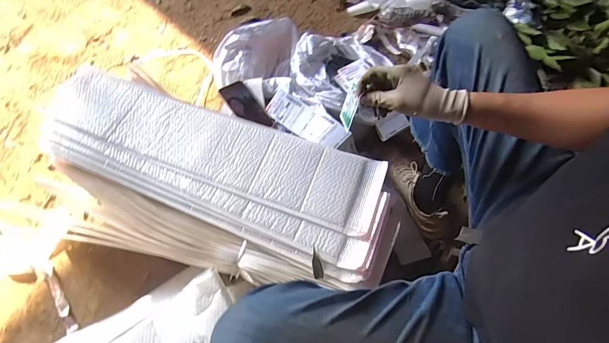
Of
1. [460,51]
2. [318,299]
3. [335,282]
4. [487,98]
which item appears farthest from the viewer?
[335,282]

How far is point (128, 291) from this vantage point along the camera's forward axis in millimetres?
838

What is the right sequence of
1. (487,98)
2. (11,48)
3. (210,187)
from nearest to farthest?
(487,98) → (210,187) → (11,48)

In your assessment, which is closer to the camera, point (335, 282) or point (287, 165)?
point (335, 282)

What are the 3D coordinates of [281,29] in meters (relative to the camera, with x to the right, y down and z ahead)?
(-0.070, -0.435, 1.010)

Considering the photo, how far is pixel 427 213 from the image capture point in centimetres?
80.0

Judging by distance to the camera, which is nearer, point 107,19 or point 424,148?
point 424,148

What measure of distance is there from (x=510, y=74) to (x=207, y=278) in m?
0.635

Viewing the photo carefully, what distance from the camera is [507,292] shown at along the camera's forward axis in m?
0.428

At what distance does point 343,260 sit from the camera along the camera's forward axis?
0.649m

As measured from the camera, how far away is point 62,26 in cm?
115.7

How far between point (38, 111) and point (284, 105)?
803mm

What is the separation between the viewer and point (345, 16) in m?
1.145

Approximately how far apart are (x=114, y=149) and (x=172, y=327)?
41.0cm

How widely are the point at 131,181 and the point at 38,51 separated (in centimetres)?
76.8

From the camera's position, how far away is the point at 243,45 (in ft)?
3.106

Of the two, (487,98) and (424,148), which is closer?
(487,98)

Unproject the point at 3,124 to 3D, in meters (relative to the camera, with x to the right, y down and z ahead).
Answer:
(-0.942, -0.147, 1.027)

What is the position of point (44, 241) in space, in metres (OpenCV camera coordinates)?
(-0.699, 0.189, 0.884)

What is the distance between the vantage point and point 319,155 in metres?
0.735

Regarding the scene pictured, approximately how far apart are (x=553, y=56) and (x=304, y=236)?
2.769 feet

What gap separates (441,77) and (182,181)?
575mm

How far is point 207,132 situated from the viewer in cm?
77.2
